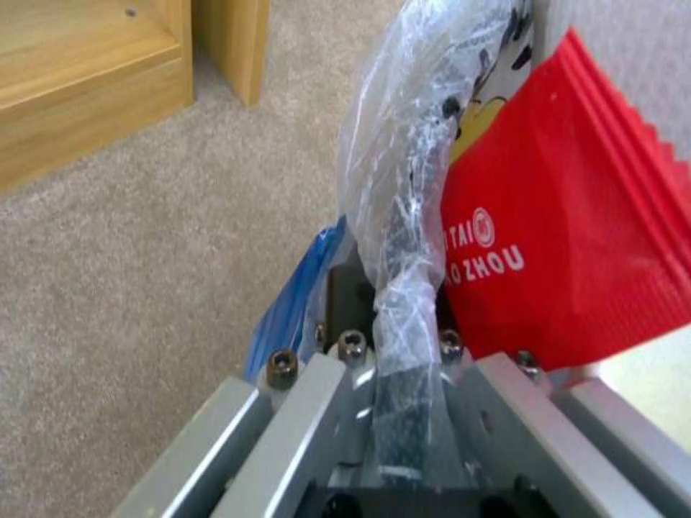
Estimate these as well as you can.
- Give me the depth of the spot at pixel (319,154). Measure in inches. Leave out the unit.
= 25.5
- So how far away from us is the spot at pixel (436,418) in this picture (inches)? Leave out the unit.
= 3.7
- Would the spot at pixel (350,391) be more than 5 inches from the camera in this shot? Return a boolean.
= False
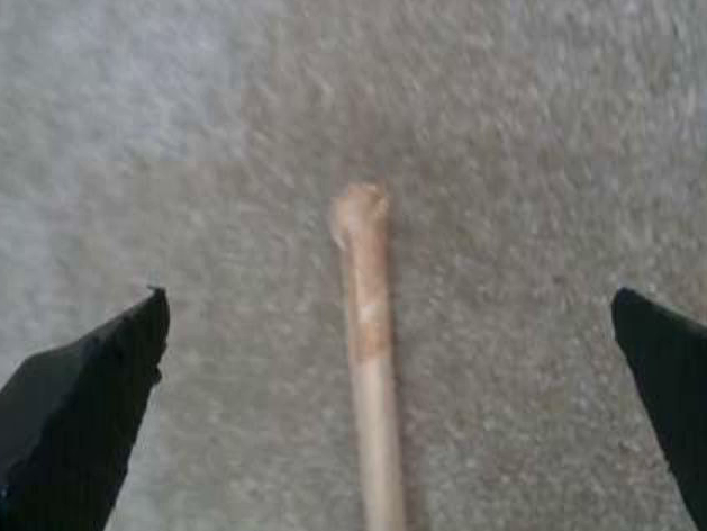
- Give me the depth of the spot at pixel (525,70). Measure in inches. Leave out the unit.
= 7.8
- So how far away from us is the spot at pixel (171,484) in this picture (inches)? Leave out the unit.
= 10.1
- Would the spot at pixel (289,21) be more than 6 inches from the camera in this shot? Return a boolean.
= True
